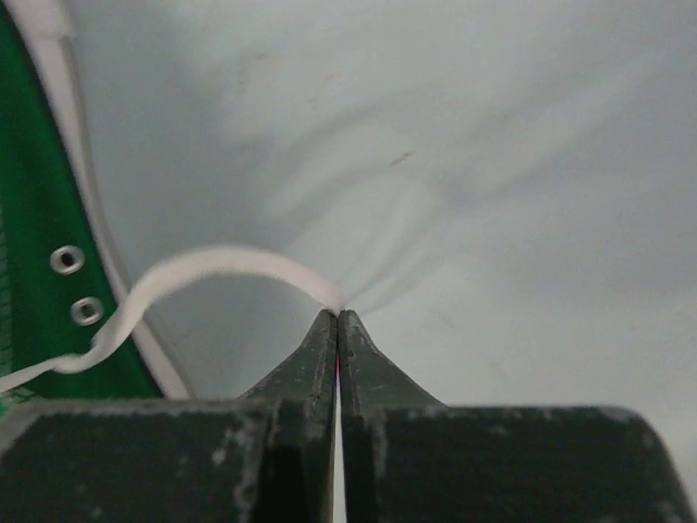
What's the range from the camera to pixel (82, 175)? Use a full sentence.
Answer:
Pixel (82, 175) is at a depth of 17 centimeters.
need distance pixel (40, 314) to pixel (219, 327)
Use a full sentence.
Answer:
A string stretched from pixel (40, 314) to pixel (219, 327) would measure 6 centimeters.
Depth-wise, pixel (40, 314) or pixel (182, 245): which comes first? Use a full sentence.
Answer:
Comparing how far pixel (40, 314) and pixel (182, 245) are from the camera, the nearer is pixel (40, 314).
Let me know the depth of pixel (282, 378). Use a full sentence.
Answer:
From the viewpoint of this photo, pixel (282, 378) is 9 centimeters away.
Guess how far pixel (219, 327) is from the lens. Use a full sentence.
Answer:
The camera depth at pixel (219, 327) is 19 centimeters.
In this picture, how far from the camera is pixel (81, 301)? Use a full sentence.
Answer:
The camera sees pixel (81, 301) at a depth of 17 centimeters.
